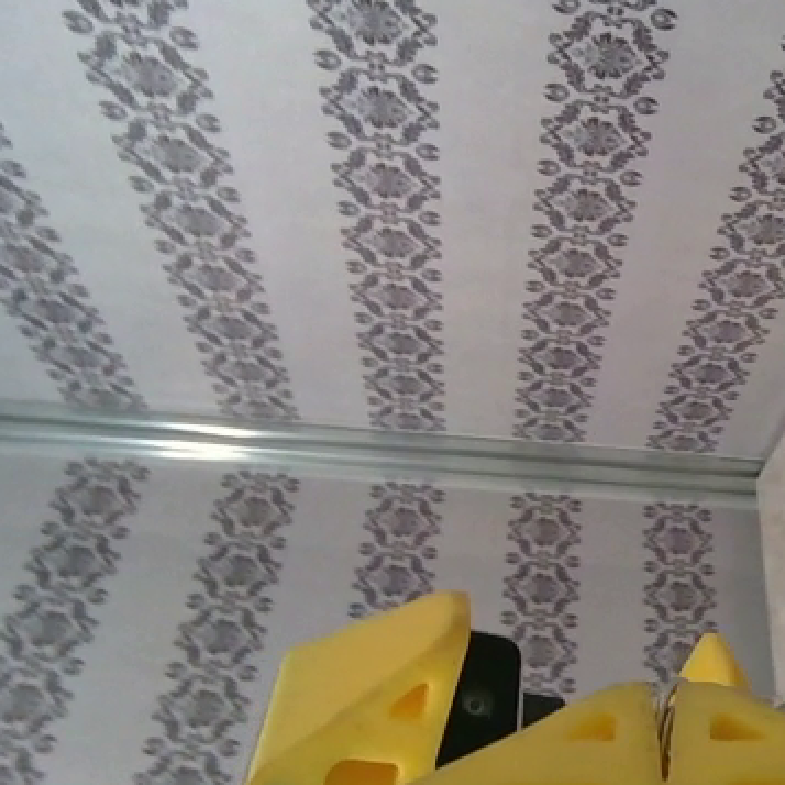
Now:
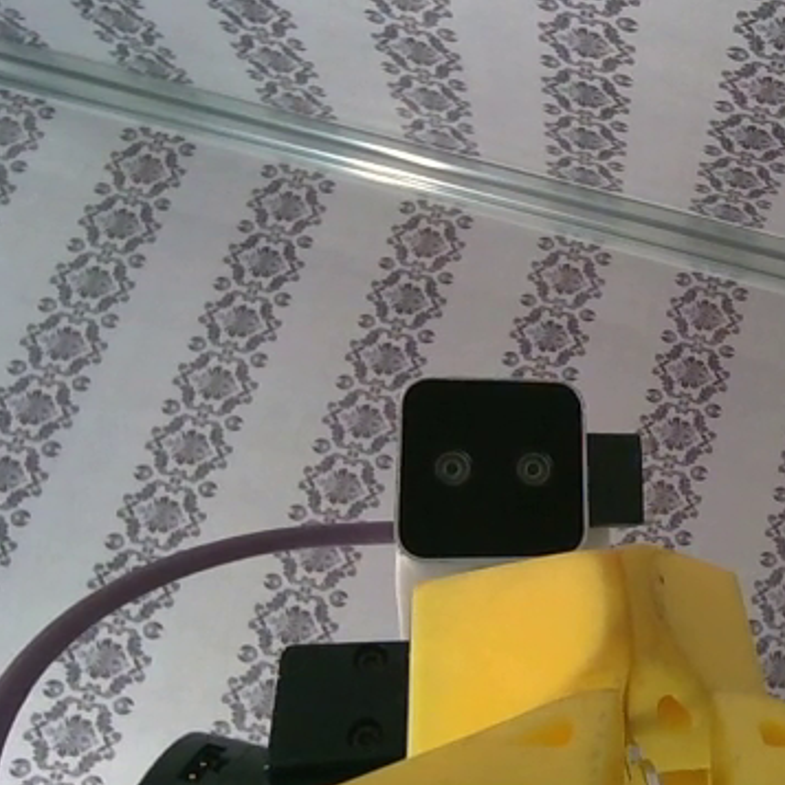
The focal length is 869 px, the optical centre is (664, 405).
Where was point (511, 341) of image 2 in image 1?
[355, 593]
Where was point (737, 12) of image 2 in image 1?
[528, 251]
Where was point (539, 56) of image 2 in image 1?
[353, 314]
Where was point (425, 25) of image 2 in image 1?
[238, 302]
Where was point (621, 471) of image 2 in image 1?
moved
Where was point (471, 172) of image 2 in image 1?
[292, 435]
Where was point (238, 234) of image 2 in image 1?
[41, 537]
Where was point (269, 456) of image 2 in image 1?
[90, 771]
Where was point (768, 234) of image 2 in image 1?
[590, 445]
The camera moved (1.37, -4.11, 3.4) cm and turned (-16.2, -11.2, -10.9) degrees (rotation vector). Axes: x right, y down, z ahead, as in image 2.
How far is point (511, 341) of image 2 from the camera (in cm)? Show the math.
In image 1: (355, 593)
Lens distortion: small
With the camera's turn undone = (355, 593) rotated by (16.2, 11.2, 10.9) degrees = (534, 300)
Parallax in y = 300 - 341 = -41 px
Pixels from centre = 300 - 405 = -105 px
Depth = (focal length × move down - pixels from centre × move ahead) / parallax = (869 × (-4.11) - (-105) × 3.4) / (-41) = (-3571.59 - (-357)) / (-41) = -3214.59 / (-41) = 78.4 cm
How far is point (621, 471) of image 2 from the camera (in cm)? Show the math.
In image 1: it moved, so can't triangulate
Depth by eye ≈ 20.8 cm
